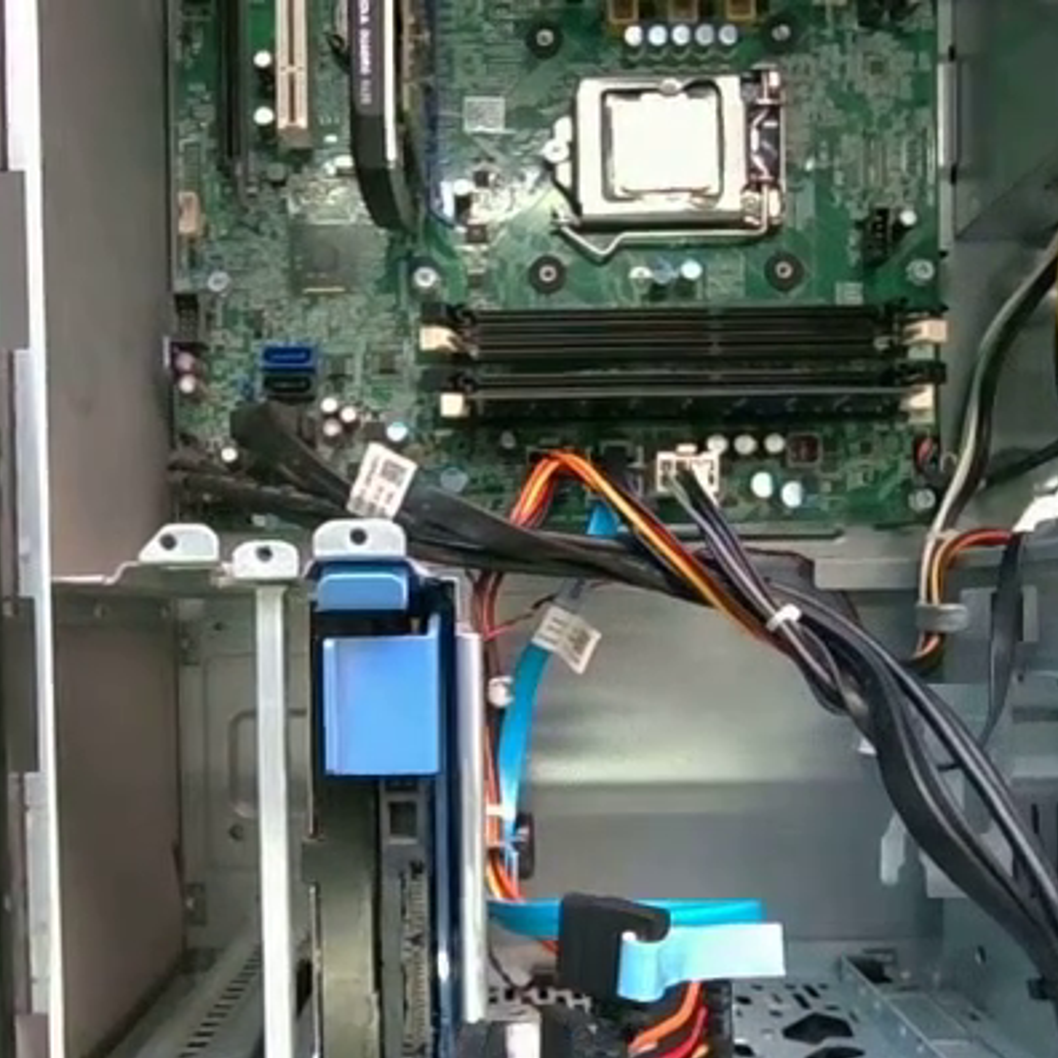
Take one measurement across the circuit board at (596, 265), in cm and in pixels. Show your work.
True size ≈ 24.2 cm
Opposite edges: (177, 265), (939, 265)
Apparent size = 939 − 177 = 762 px
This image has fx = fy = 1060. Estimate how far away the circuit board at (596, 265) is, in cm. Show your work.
Depth = focal length × true size / apparent size = 1060 × 24.2 / 762 = 33.7 cm
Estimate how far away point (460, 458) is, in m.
0.337
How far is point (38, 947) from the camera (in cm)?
19.2
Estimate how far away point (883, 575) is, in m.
0.342
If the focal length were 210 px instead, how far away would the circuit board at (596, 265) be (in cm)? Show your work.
Depth = focal length × true size / apparent size = 210 × 24.2 / 762 = 6.7 cm
